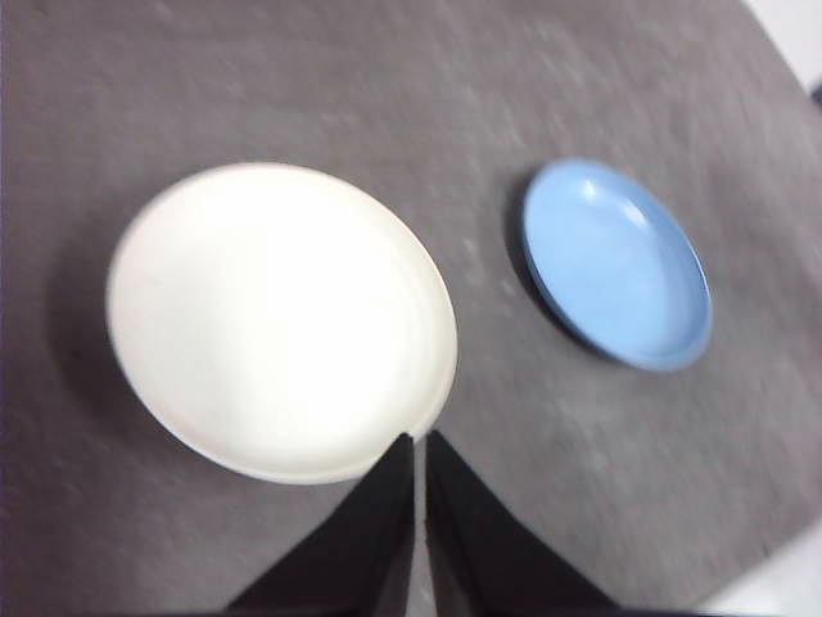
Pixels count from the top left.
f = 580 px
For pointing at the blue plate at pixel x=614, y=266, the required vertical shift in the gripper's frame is down.
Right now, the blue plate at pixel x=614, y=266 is 44.3 centimeters from the gripper tips.
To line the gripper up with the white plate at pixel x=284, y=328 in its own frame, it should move 8.5 centimeters to the left and 6.6 centimeters down.
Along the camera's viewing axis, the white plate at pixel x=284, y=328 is 36.0 centimeters out.
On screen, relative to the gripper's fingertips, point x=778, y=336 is higher.
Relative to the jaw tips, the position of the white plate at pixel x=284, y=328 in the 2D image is higher.
